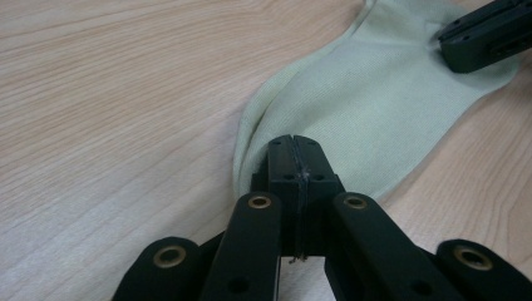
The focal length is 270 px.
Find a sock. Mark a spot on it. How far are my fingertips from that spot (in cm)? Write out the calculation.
Where the fingertips would meet: at (289, 168), depth ≈ 11.4 cm
Sock: at (378, 105), depth ≈ 12.7 cm
Ahead = object depth - fingertip depth = 12.7 - 11.4 = 1.3 cm
Right of the fingertips ≈ 4.3 cm
Down from the fingertips ≈ -2.8 cm
Total distance = √(ahead² + right² + down²) = √(1.3² + 4.3² + (-2.8)²) = 5.3 cm
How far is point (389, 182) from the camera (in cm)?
10.6
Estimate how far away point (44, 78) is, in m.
0.117
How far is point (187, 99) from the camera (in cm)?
12.5
